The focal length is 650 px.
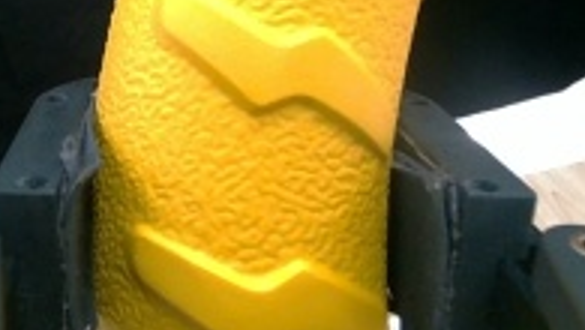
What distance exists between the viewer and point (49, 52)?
1167 millimetres

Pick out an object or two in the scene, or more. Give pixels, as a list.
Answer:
- yellow ring (262,109)

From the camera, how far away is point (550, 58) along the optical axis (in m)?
1.481

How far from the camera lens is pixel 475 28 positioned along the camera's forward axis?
1386 mm

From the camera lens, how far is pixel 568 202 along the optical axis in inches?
20.92

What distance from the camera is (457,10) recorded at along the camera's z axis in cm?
135.0

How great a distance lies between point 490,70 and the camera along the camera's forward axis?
1.455m

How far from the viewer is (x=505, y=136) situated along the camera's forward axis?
4.721ft
